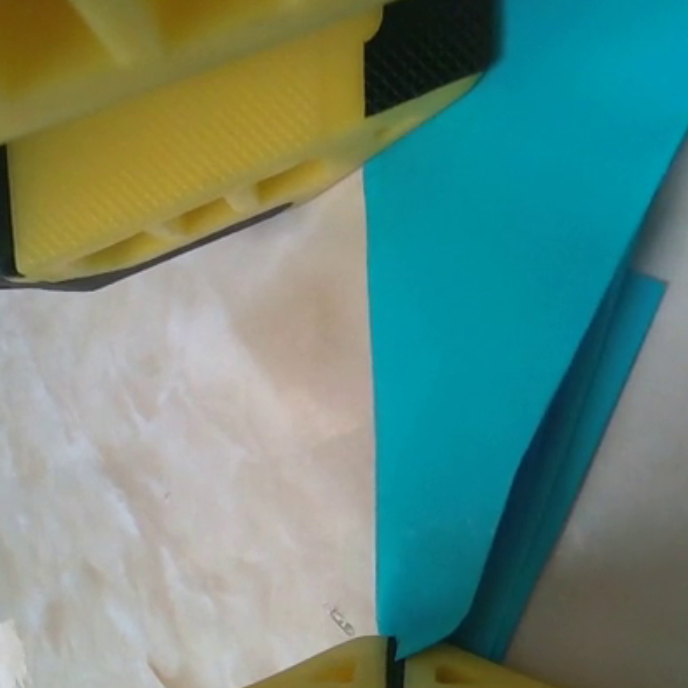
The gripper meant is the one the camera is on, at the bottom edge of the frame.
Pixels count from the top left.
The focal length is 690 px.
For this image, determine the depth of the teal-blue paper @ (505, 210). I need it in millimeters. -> 80 mm
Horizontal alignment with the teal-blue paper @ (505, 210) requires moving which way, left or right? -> right
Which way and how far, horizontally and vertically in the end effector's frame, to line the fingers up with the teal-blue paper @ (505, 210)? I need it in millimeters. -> right 12 mm / up 59 mm
